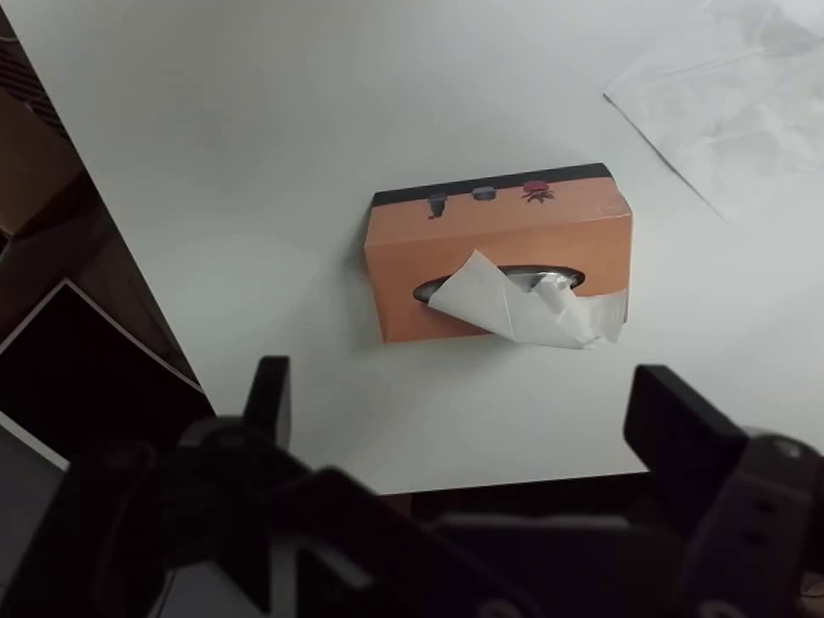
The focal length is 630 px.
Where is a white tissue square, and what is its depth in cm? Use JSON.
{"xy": [520, 312], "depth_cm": 52.6}
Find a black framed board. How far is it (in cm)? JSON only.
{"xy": [84, 368], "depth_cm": 152.8}
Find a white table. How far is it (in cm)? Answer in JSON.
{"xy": [239, 129], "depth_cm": 66.4}
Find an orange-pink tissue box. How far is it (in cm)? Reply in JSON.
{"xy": [494, 227], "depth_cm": 56.5}
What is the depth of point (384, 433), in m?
0.894
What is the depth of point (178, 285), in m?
0.790
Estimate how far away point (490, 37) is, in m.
0.585
